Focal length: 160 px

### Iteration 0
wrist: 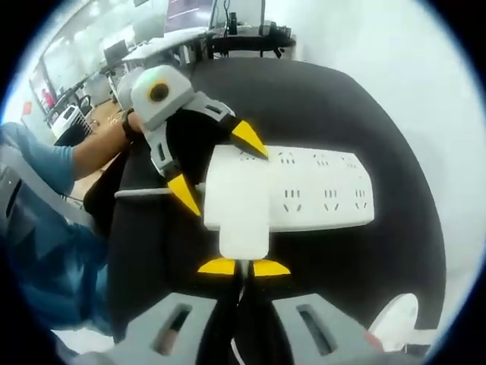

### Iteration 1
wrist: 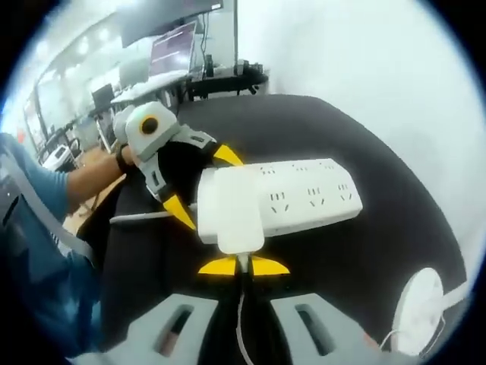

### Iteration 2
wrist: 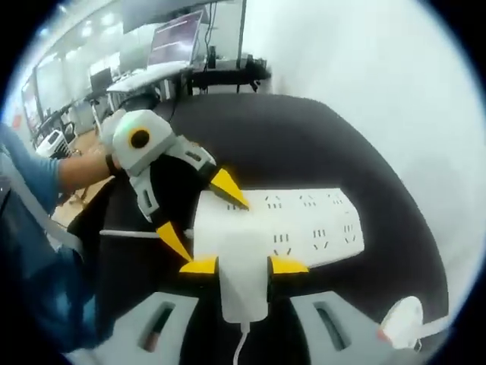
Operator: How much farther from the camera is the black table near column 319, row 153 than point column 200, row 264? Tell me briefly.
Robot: It's 0.23 m deeper.
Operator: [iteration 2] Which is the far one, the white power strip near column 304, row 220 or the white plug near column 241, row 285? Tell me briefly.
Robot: The white power strip is farther.
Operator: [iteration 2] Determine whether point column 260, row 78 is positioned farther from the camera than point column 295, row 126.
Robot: yes
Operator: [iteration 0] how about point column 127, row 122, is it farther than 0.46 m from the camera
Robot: no
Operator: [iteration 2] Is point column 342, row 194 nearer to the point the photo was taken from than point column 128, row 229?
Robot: no
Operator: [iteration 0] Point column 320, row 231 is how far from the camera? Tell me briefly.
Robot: About 0.17 m from the camera.
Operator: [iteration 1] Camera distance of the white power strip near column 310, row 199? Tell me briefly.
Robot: It's about 0.17 m away.
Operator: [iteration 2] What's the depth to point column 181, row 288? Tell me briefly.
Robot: 0.06 m.
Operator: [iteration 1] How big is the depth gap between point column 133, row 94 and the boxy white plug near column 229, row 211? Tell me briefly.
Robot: Around 0.31 m, I think.
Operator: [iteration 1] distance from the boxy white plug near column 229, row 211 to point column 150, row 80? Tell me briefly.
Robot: About 0.87 m, straight-line.
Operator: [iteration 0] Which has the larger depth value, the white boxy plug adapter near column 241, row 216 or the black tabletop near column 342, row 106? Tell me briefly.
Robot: The black tabletop sits farther back.
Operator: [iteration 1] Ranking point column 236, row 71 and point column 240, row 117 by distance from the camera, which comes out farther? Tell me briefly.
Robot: The more distant is point column 236, row 71.
